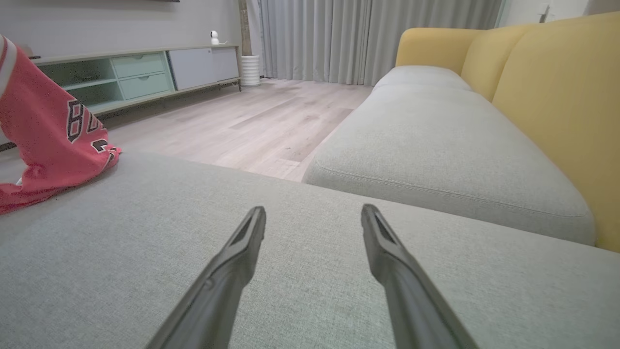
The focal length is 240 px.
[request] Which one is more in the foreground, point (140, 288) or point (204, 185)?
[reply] point (140, 288)
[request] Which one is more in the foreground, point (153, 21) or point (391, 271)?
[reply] point (391, 271)
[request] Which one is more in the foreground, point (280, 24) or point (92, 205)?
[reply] point (92, 205)
